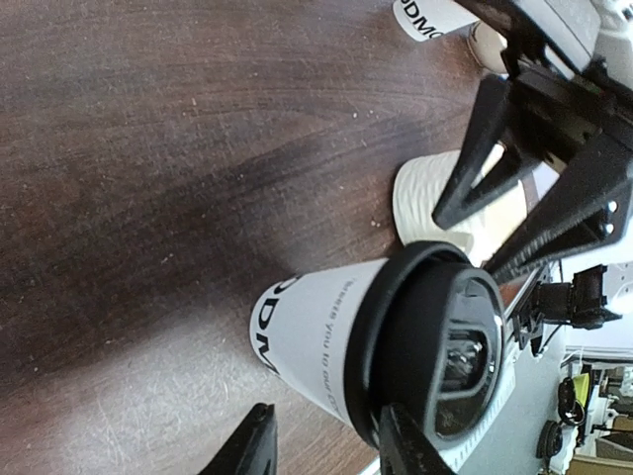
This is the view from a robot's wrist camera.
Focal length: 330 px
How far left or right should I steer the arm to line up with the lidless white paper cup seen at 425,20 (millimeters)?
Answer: 106mm right.
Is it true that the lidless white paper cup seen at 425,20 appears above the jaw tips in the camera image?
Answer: Yes.
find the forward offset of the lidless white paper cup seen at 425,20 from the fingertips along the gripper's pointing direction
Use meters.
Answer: Around 0.313m.
